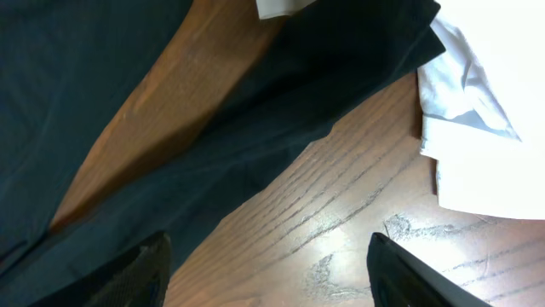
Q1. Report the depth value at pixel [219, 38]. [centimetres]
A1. About 18.8 cm.

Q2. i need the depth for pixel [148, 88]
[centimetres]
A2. About 21.1 cm.

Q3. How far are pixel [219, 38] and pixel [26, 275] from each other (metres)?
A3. About 0.320 m.

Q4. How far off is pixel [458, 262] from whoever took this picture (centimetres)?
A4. About 18.2 cm.

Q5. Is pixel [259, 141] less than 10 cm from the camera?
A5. No.

